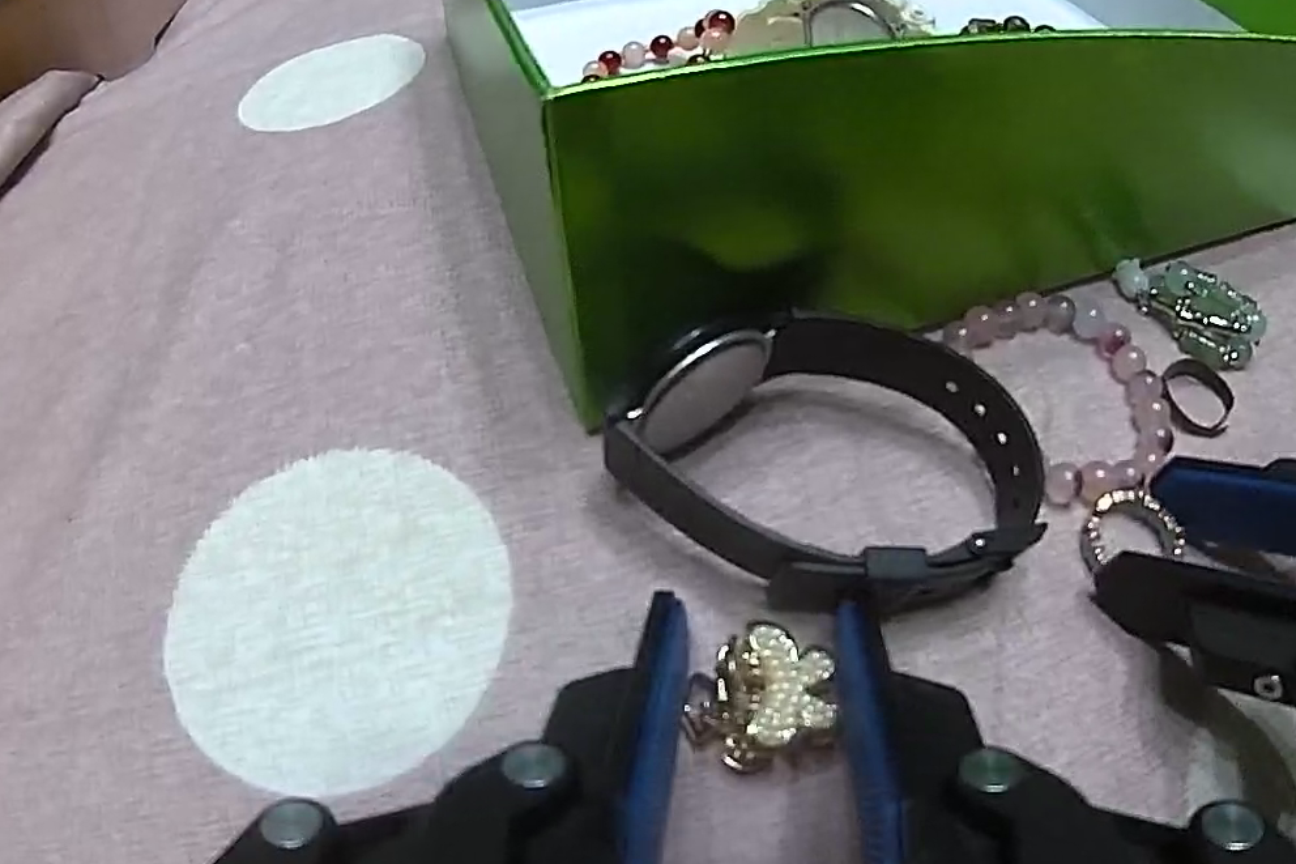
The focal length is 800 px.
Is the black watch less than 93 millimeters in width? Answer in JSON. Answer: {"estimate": true}
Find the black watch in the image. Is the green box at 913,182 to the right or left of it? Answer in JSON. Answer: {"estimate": "right"}
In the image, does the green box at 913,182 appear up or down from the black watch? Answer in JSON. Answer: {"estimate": "up"}
